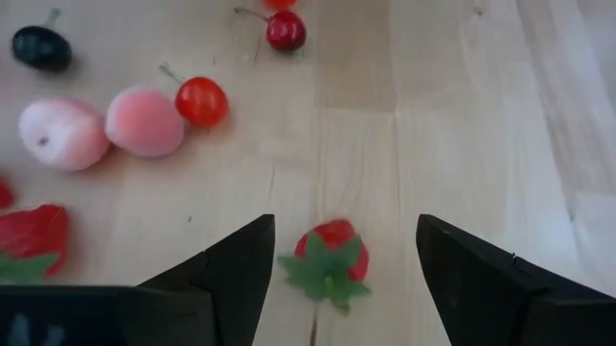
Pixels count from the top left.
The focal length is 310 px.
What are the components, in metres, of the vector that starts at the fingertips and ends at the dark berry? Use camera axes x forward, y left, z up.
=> (0.047, 0.147, 0.084)
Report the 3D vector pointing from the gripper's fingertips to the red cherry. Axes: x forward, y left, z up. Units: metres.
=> (0.043, 0.064, 0.056)
